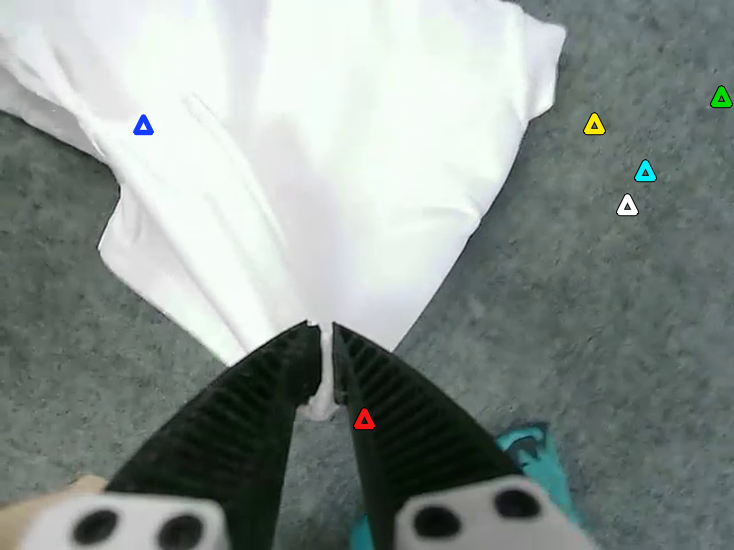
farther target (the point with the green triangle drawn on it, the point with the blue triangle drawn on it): point with the green triangle drawn on it
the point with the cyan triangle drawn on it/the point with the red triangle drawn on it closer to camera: point with the red triangle drawn on it
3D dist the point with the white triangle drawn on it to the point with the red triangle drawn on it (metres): 0.23
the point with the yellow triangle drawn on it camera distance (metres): 0.26
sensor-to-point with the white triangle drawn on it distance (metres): 0.27
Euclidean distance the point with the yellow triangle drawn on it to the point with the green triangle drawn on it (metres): 0.08
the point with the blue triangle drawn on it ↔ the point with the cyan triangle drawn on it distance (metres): 0.25
